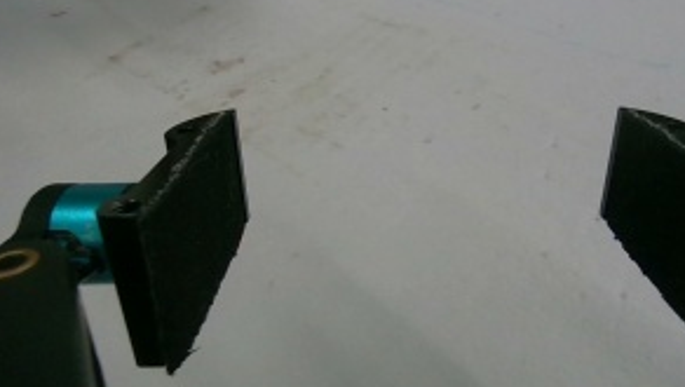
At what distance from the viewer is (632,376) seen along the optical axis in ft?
0.492

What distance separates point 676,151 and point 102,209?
91mm

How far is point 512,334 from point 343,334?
56 millimetres

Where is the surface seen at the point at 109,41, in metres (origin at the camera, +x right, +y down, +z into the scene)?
(-0.149, -0.098, 0.334)

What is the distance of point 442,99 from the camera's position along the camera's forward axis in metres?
0.248

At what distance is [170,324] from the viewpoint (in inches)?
3.14

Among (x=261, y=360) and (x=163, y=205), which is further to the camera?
(x=261, y=360)

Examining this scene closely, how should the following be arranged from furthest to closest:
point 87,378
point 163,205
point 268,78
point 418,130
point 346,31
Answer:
point 346,31 > point 268,78 > point 418,130 > point 163,205 > point 87,378

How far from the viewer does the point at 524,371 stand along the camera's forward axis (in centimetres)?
15.7

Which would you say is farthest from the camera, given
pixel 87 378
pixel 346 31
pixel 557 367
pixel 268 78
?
pixel 346 31

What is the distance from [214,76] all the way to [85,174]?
85mm

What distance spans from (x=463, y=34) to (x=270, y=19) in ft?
0.405

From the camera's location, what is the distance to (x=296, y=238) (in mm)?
205

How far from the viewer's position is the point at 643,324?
159 millimetres

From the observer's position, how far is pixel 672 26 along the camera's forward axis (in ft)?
0.856

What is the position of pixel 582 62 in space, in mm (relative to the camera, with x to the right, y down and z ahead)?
(125, -68, 252)

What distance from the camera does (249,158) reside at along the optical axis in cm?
24.0

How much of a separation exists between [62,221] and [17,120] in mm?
247

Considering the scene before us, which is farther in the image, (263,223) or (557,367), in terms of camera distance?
(263,223)

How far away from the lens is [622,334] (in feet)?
0.521

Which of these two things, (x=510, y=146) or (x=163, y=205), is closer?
(x=163, y=205)

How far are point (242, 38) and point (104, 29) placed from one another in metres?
0.104

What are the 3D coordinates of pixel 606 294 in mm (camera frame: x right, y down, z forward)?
(90, 34, 168)
